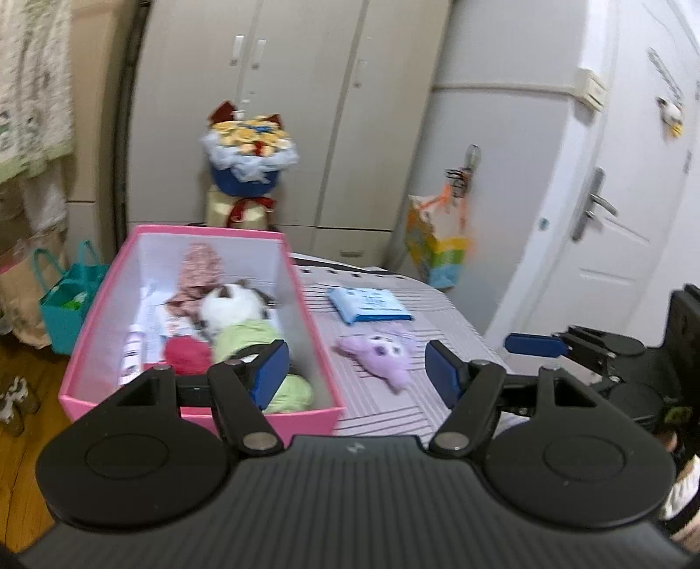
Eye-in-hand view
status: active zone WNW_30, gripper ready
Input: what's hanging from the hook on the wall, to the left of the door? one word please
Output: bag
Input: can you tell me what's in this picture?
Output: a black gripper is in front of a table in a room with tall pale cabinets and a white door.
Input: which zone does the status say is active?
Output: the active zone is WNW_30.
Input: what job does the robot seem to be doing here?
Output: it looks like it's sorting things between the table and an open container.
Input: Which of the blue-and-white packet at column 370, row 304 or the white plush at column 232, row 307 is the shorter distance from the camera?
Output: the white plush
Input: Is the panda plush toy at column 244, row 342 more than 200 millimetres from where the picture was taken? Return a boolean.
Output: true
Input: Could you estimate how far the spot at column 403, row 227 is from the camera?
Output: approx. 1336 millimetres
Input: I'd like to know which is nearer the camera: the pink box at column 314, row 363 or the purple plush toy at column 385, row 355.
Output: the pink box
